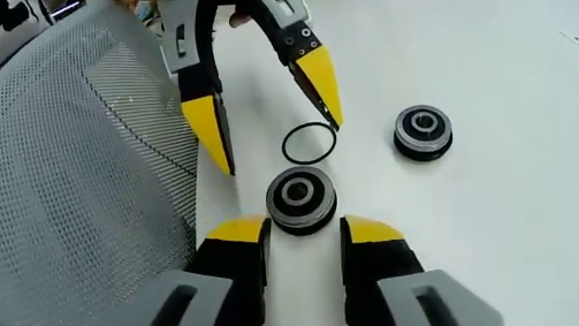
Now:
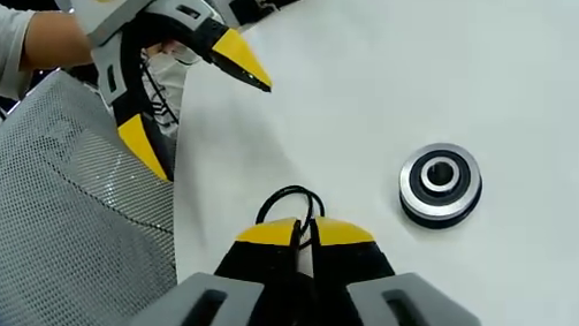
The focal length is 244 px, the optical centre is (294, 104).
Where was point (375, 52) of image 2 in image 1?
[391, 43]
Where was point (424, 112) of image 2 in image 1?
[419, 90]
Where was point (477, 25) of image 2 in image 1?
[476, 43]
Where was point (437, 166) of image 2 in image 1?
[423, 117]
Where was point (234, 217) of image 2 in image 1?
[261, 137]
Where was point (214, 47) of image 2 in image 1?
moved
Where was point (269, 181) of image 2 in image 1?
[295, 115]
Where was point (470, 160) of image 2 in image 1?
[446, 120]
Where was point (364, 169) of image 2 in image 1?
[370, 117]
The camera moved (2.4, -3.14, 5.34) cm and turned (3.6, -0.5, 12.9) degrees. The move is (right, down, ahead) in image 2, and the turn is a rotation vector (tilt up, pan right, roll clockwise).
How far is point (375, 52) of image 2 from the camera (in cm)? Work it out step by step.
Same point in image 1: (391, 43)
Lens distortion: too large to triangulate
Estimated depth ~ 23.3 cm
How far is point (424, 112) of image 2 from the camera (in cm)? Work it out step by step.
Same point in image 1: (419, 90)
Lens distortion: too large to triangulate
Estimated depth ~ 15.1 cm
